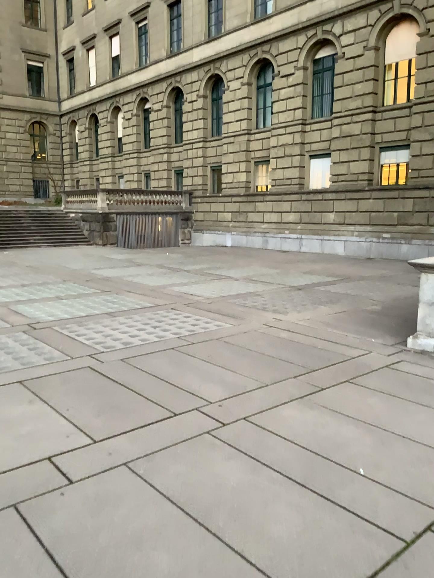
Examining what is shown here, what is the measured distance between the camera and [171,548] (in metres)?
2.45

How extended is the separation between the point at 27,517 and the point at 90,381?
215cm

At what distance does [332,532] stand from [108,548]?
1187mm

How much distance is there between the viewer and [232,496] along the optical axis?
292 centimetres

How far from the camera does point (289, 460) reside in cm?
336

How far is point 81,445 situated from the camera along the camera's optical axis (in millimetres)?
3545

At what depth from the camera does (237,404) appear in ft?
14.2

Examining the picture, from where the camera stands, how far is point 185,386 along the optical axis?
4750mm

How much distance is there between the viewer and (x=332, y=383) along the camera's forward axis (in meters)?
4.81

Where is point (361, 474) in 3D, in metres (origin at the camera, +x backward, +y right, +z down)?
(-3.18, 0.96, 1.27)

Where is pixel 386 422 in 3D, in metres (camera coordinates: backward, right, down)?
(-3.95, 1.40, 1.15)

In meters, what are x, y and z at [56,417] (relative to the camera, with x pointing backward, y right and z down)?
(-3.99, -1.33, 1.12)

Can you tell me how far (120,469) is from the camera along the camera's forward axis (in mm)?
3213

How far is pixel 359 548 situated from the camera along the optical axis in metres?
2.47

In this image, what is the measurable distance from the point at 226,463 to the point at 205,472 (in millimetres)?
183
